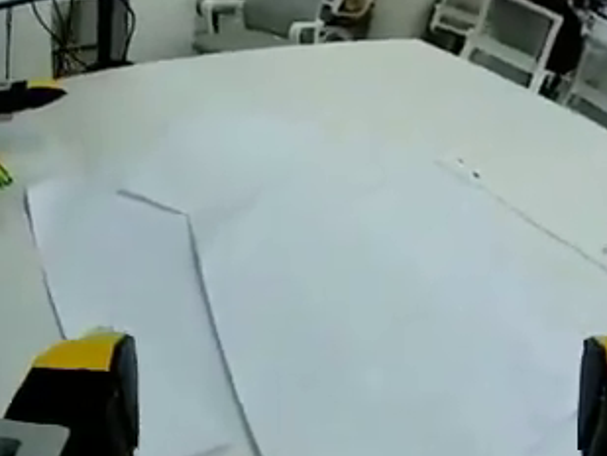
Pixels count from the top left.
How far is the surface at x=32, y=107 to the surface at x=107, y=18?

~0.49 meters

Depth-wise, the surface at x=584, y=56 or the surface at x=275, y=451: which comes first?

The surface at x=275, y=451

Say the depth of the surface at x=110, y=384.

~0.09 meters

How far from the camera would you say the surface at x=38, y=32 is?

~1.36 meters

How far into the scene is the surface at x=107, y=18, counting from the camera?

~0.74 meters

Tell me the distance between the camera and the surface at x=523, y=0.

~1.63 meters

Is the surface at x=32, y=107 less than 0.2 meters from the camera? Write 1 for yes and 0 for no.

0

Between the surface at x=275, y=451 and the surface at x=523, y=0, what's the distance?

~2.19 meters

